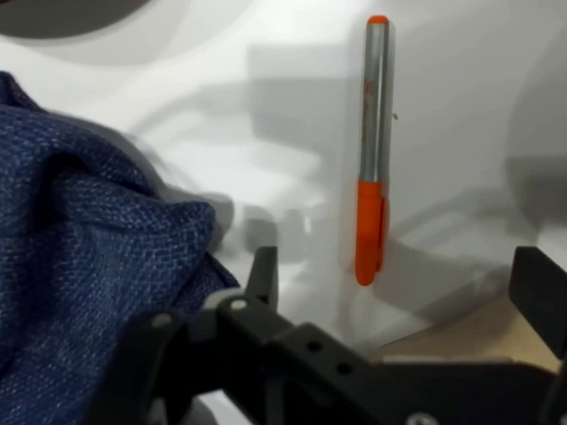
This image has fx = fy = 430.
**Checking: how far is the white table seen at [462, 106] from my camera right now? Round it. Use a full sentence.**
The range from the camera to the white table seen at [462, 106] is 21 centimeters.

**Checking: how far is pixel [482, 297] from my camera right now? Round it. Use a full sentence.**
The range from the camera to pixel [482, 297] is 26 centimeters.

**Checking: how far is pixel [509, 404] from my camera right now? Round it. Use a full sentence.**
The range from the camera to pixel [509, 404] is 8 centimeters.

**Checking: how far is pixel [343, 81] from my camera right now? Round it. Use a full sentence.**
The range from the camera to pixel [343, 81] is 21 centimeters.

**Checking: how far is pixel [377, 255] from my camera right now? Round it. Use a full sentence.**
The range from the camera to pixel [377, 255] is 24 centimeters.

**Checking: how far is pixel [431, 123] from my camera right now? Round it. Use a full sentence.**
The range from the camera to pixel [431, 123] is 21 centimeters.

